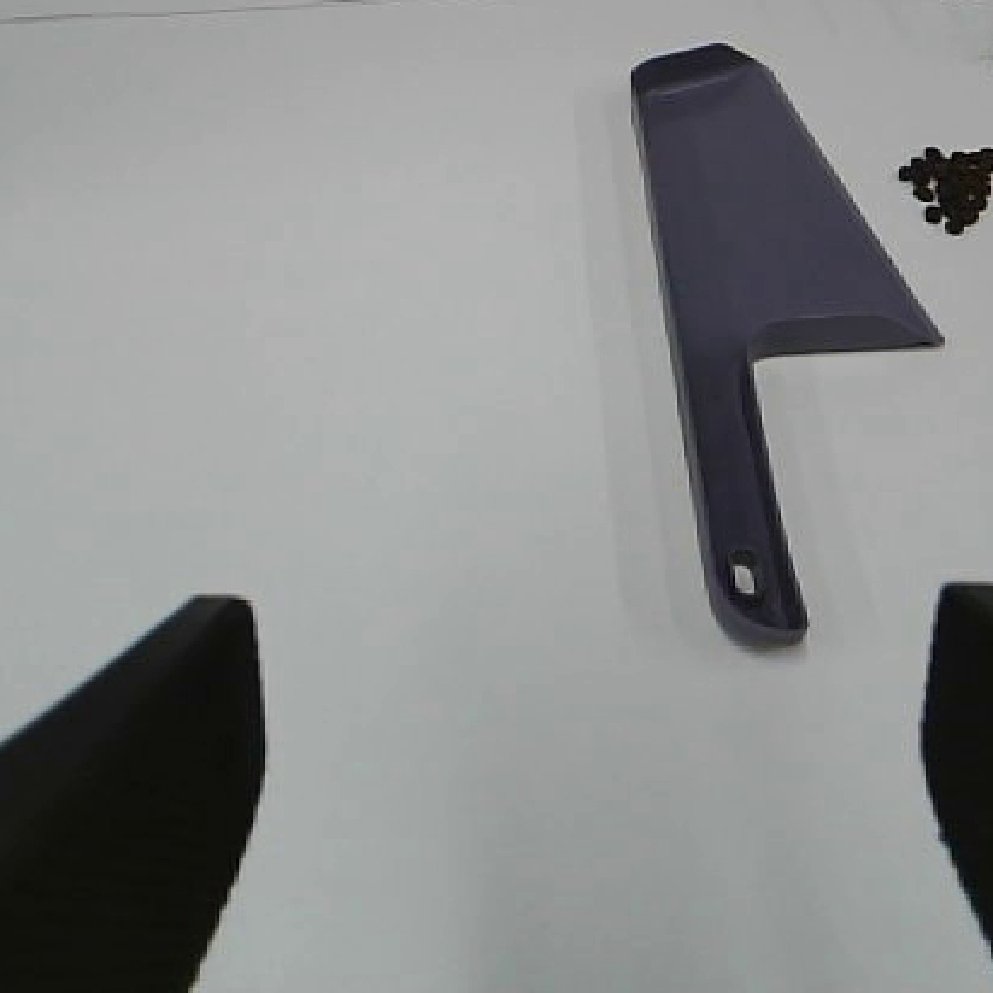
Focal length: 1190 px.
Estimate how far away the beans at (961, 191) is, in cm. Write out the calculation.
Physical size ≈ 3.6 cm
Edge pixels: (912, 191), (989, 191)
Size in the image = 989 - 912 = 77 px
Depth = focal length × physical size / size in the image = 1190 × 3.6 / 77 = 55.6 cm
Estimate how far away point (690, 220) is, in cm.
54.6
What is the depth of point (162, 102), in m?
0.610
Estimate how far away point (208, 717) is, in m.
0.104
